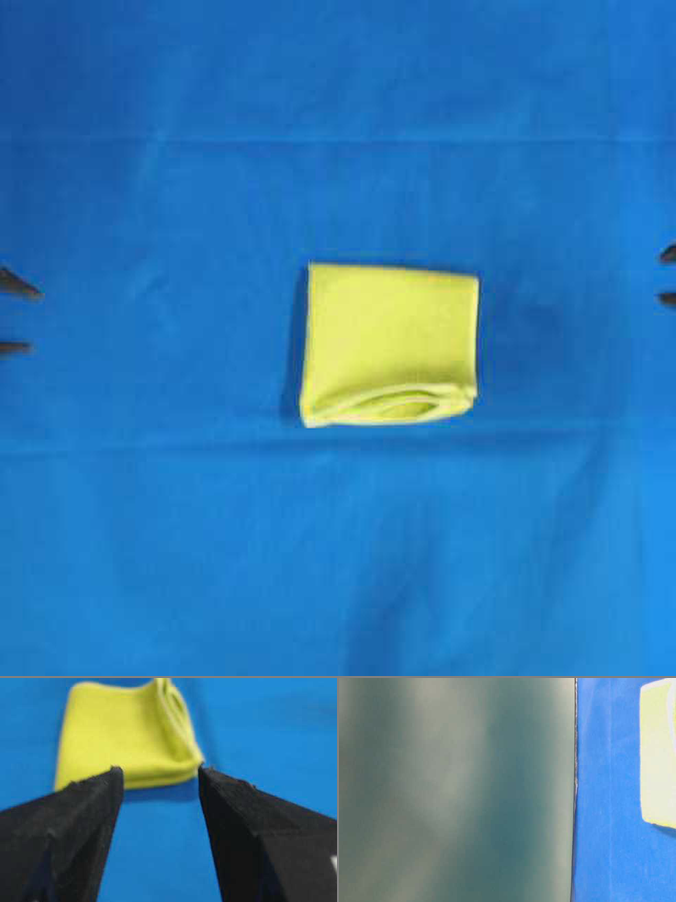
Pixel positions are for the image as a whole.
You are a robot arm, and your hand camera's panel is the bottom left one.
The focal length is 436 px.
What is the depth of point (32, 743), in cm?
46.5
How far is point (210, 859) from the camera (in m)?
0.364
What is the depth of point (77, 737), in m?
0.441
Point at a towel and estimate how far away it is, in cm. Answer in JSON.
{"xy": [125, 735], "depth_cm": 43.9}
